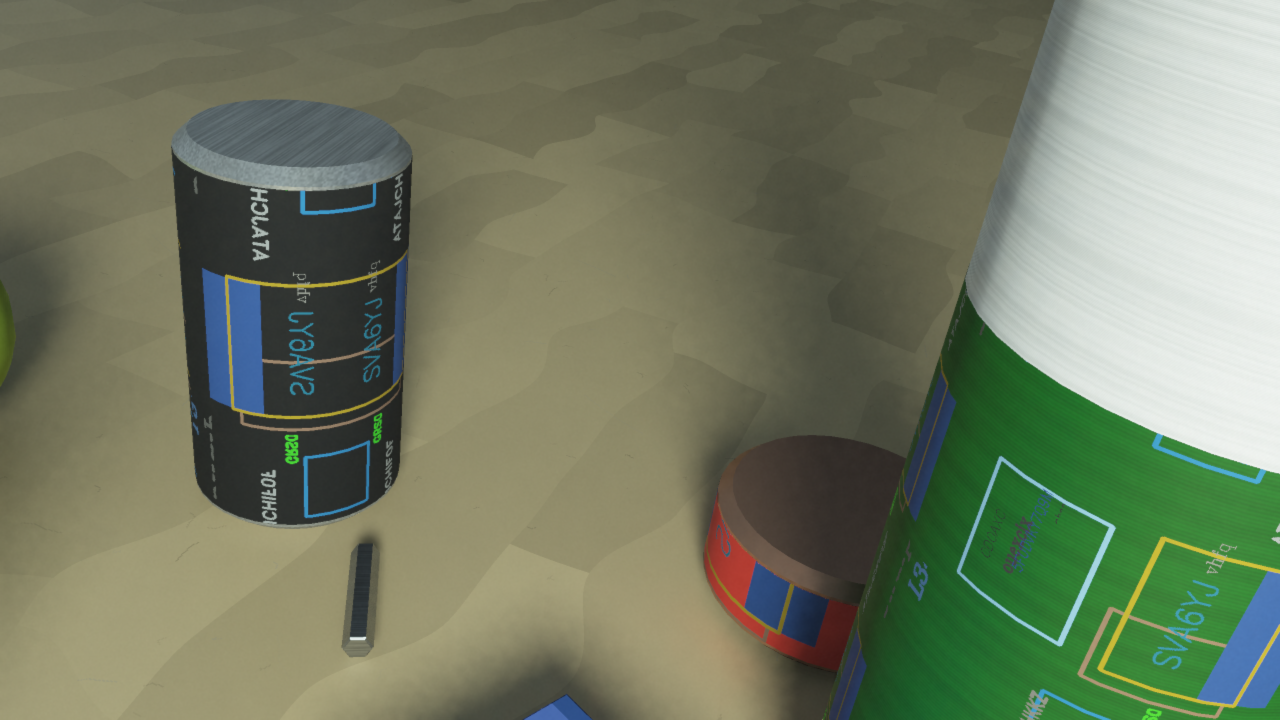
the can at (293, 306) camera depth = 30.0 centimetres.
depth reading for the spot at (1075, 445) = 16.5 centimetres.
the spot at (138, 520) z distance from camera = 33.6 centimetres.
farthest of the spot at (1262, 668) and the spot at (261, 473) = The spot at (261, 473).
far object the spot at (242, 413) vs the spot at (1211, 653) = The spot at (242, 413).
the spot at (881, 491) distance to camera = 34.7 centimetres.
